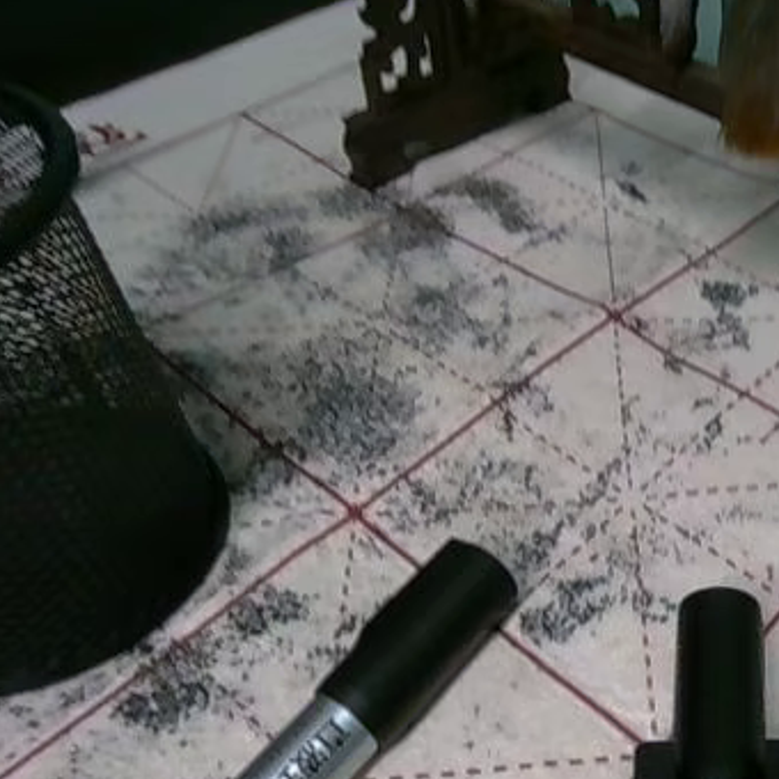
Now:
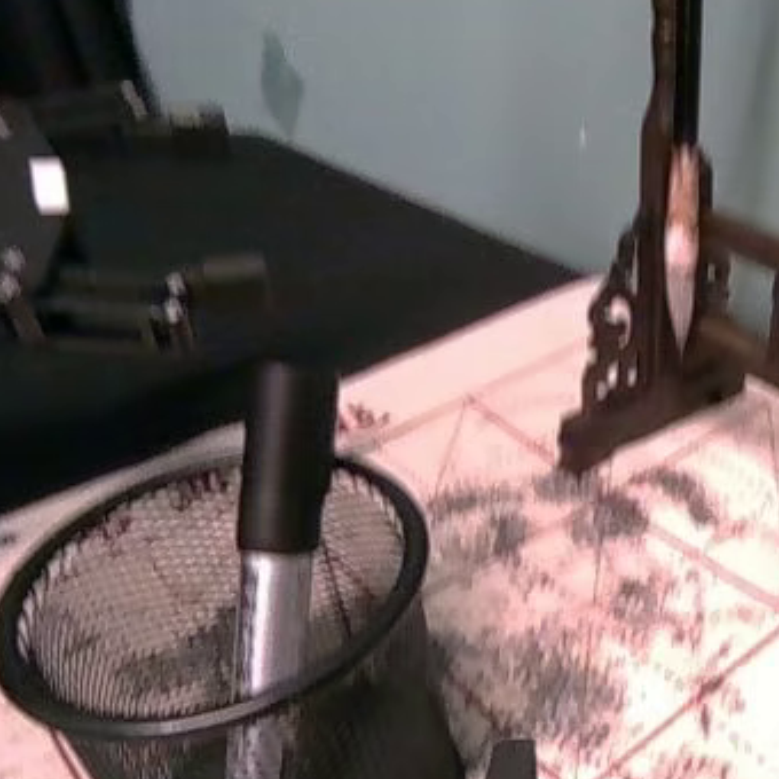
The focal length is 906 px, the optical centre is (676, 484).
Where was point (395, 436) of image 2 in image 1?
[150, 155]
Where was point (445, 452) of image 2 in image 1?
[213, 170]
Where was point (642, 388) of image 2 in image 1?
[439, 81]
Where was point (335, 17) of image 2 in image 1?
out of view
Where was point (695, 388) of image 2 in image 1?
[503, 82]
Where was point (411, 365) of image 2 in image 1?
[172, 81]
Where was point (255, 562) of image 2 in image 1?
out of view
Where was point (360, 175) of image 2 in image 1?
out of view
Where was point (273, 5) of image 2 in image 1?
out of view
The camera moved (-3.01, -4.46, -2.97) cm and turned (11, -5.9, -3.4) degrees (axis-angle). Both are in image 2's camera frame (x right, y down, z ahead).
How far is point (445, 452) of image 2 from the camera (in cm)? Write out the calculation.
Match in image 1: (213, 170)
Lens distortion: small
Without the rotation = (213, 170) rotated by (-11, 5.9, 3.4) degrees = (356, 342)
Parallax in y = 342 − 452 = -110 px
Pixels from centre = 342 − 484 = -142 px
Depth = (focal length × move down − pixels from centre × move ahead) / parallax = (906 × (-4.46) − (-142) × (-2.97)) / (-110) = (-4040.76 − 421.74) / (-110) = -4462.5 / (-110) = 40.6 cm
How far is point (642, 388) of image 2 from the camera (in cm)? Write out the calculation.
Match in image 1: (439, 81)
Lens distortion: small
Without the rotation = (439, 81) rotated by (-11, 5.9, 3.4) degrees = (565, 271)
Parallax in y = 271 − 388 = -117 px
Pixels from centre = 271 − 484 = -213 px
Depth = (focal length × move down − pixels from centre × move ahead) / parallax = (906 × (-4.46) − (-213) × (-2.97)) / (-117) = (-4040.76 − 632.61) / (-117) = -4673.37 / (-117) = 39.9 cm
